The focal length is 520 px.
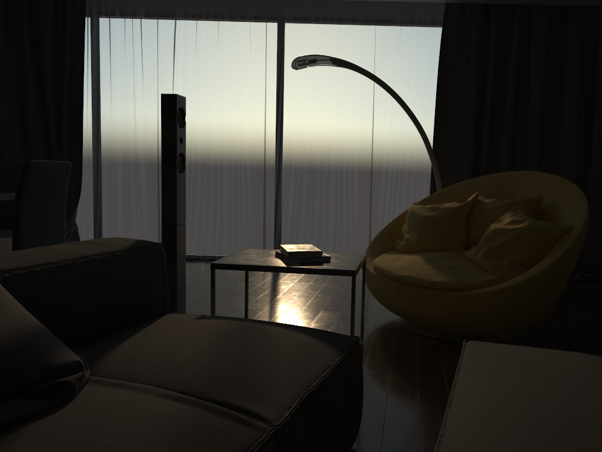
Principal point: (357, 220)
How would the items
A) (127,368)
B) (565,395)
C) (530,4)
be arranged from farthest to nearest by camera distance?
(530,4)
(127,368)
(565,395)

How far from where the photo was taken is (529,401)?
1.22 m

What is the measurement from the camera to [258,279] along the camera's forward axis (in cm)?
451

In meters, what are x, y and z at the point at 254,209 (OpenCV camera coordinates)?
(-1.07, -0.12, 5.35)

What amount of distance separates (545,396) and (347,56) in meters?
4.52

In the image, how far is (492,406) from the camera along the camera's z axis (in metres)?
1.22

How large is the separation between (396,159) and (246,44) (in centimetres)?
188

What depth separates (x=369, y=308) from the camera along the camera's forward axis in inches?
145

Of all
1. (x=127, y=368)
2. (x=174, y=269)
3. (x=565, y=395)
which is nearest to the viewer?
(x=565, y=395)

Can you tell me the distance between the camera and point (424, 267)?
3039 mm

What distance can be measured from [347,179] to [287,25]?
5.39ft

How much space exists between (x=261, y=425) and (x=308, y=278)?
3535mm

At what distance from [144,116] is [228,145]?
2.95 feet

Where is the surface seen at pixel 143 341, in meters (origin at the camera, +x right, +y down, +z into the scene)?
(-0.63, 0.35, 1.51)

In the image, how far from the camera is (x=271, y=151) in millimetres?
5303

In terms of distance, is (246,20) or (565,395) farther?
(246,20)

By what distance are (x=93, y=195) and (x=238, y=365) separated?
4.70 meters

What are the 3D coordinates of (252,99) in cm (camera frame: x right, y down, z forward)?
(-106, -122, 522)

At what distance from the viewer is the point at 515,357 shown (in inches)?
61.1

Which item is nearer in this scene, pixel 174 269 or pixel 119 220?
pixel 174 269

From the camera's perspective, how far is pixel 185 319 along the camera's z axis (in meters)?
1.78

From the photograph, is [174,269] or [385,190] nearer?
[174,269]

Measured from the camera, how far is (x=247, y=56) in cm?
519
